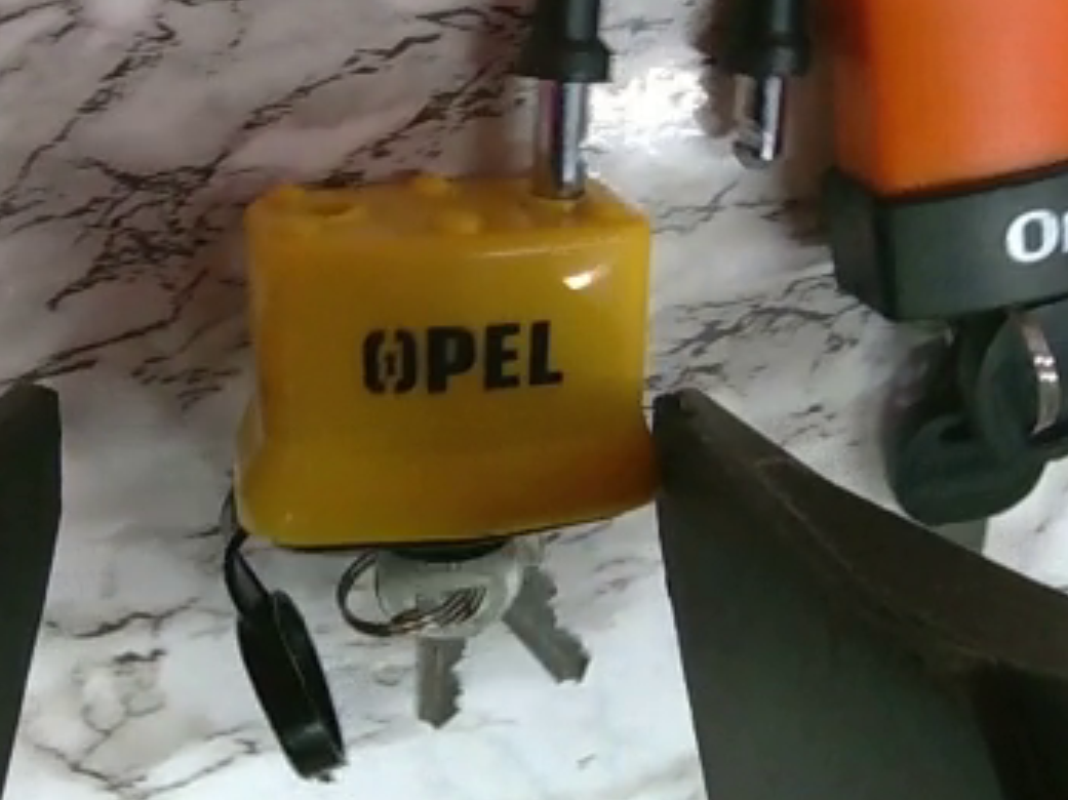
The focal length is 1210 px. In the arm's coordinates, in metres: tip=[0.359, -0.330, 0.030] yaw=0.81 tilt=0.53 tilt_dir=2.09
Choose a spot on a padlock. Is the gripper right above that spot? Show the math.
Padlock: pixel (447, 327)
Spot straight below the gripper: (360, 418)
Offset right in the image ≈ 0.008 m
Offset up in the image ≈ 0.019 m
Image right, in the arm's axes = (cos(yaw), sin(yaw)) = (cos(0.81), sin(0.81)) = (0.689, 0.724)
Image up, in the arm's axes = (-sin(yaw), cos(yaw)) = (-0.724, 0.689)
Move = offset right · image right + offset up · image up = 0.008 · (0.689, 0.724) + 0.019 · (-0.724, 0.689) = (-0.008, 0.019) m
New position = tip + move = (0.359, -0.330) + (-0.008, 0.019) = (0.351, -0.311) m
Distance to move = √((-0.008)² + 0.019²) = 0.021 m
Lined up (within 0.02 m)? 0.021 ≥ 0.02, so no
